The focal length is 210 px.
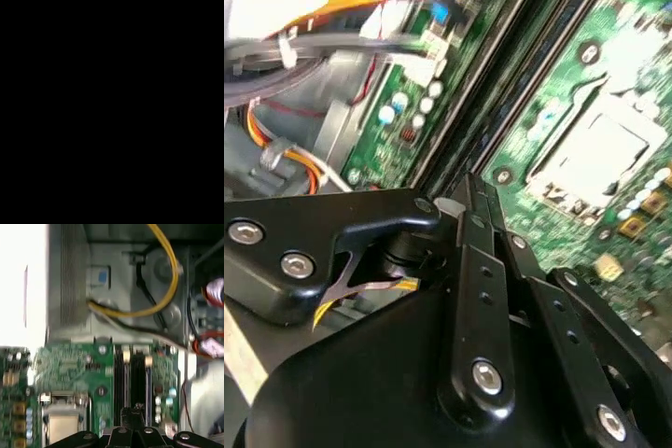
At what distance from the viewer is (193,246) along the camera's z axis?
0.22 m

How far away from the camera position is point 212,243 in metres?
0.21

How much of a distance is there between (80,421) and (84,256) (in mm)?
159

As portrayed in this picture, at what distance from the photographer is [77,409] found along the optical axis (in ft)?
0.70

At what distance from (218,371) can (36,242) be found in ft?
0.75

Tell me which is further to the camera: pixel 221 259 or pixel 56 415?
pixel 56 415

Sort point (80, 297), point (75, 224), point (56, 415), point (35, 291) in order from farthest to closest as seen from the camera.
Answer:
point (56, 415), point (80, 297), point (75, 224), point (35, 291)

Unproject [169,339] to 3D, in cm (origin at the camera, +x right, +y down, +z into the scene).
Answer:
(5.8, 0.4, 21.0)

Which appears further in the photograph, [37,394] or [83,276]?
[37,394]

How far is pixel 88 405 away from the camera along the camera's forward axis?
217 millimetres

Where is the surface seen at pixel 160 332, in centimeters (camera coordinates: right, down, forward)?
(5.1, -0.4, 21.6)

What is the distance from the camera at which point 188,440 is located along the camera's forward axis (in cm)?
9.3

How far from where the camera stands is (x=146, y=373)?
0.662ft

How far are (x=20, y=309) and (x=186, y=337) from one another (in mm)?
186

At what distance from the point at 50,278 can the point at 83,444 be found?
0.07 meters

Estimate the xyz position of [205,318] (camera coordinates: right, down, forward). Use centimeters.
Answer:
(10.0, -1.9, 22.1)

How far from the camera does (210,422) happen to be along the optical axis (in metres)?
0.23

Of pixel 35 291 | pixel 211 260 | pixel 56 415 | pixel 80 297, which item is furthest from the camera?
pixel 56 415

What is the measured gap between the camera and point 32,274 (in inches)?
2.90

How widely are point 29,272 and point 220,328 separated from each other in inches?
8.18

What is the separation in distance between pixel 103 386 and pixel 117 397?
0.02 metres

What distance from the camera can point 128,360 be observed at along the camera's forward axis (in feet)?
0.69

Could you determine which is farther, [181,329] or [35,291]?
[181,329]
